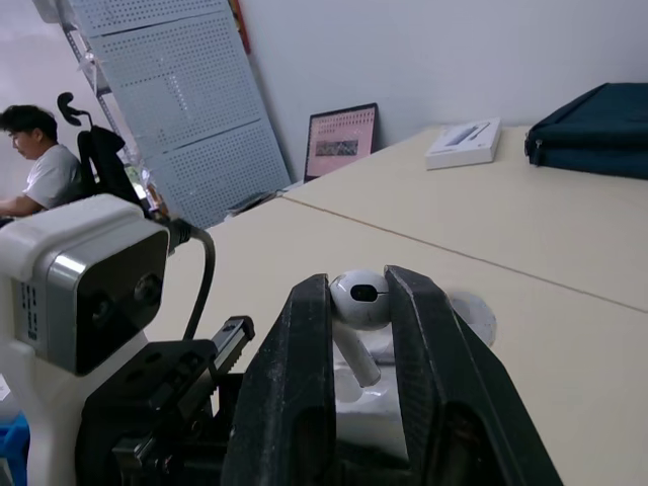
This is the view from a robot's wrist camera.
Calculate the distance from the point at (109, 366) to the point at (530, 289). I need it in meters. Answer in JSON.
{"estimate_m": 0.295}
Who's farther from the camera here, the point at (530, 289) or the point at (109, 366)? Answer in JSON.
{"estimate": "point at (530, 289)"}
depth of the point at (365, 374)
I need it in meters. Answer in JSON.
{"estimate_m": 0.114}
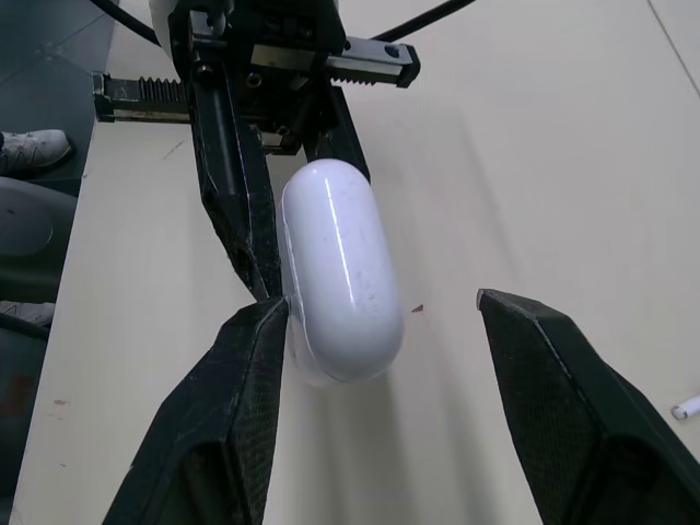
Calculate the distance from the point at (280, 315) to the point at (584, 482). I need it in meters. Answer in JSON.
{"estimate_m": 0.062}
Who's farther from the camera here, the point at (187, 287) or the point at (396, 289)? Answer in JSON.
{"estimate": "point at (187, 287)"}
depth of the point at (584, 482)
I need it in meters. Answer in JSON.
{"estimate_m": 0.063}
